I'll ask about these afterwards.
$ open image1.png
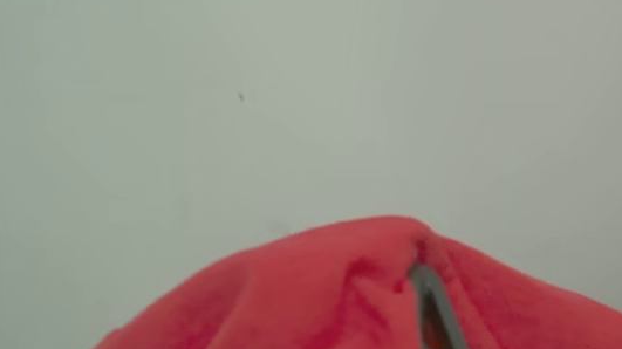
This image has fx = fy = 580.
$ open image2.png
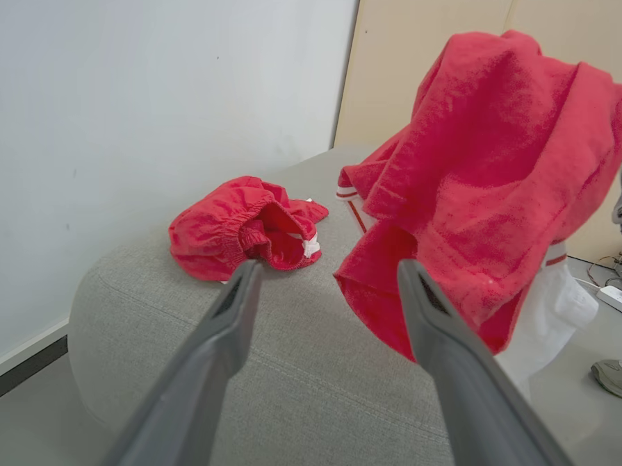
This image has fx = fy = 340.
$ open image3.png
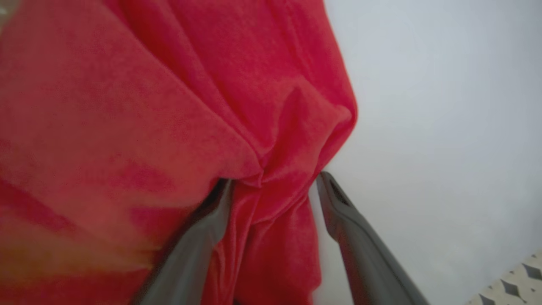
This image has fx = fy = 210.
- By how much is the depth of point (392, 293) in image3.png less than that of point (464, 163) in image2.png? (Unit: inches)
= 4.4
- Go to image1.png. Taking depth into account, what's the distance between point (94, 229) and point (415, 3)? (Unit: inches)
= 16.7
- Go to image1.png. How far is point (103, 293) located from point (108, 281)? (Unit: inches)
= 0.6
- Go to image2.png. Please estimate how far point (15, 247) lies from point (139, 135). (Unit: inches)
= 11.4
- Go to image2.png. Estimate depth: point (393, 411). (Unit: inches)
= 11.7
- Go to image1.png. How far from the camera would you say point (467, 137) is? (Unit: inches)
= 26.0
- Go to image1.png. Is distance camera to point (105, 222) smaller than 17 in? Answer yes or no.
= No.
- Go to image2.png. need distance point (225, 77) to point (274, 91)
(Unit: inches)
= 8.7
